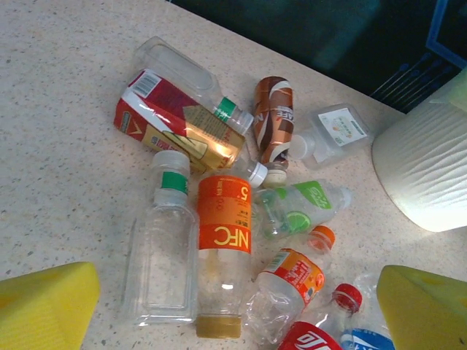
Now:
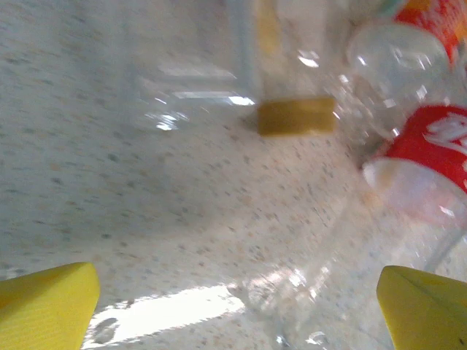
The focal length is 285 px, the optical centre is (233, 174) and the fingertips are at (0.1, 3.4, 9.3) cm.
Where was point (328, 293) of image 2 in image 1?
out of view
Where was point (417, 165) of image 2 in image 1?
out of view
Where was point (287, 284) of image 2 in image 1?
out of view
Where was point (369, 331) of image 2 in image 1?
out of view
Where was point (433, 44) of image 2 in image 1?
[292, 290]
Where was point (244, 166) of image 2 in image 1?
out of view
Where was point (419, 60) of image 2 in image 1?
[284, 299]
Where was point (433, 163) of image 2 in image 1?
out of view
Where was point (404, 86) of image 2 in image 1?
[276, 314]
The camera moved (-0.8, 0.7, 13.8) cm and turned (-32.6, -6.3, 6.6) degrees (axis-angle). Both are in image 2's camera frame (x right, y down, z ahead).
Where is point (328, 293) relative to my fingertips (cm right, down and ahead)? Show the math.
Match in image 1: out of view, so can't triangulate
Depth ≈ 18.5 cm
Right of the camera = (x - centre x) * depth / focal length = (328 - 233) * 18.5 / 285 = 6.2 cm
Down from the camera = (y - centre y) * depth / focal length = (293 - 174) * 18.5 / 285 = 7.7 cm
From the fingertips = (right, down, depth) - fingertips = (6.2, 7.7, 18.5) - (0.1, 3.4, 9.3) = (6.1, 4.3, 9.2) cm
Between the fingers? no
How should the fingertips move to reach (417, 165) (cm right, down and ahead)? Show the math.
Match in image 1: out of view, so can't triangulate
Depth ≈ 15.1 cm
Right of the camera ≈ 9.9 cm
Down from the camera ≈ -0.5 cm
From the fingertips = (right, down, depth) - fingertips = (9.9, -0.5, 15.1) - (0.1, 3.4, 9.3) = (9.8, -3.9, 5.8) cm
Between the fingers? no
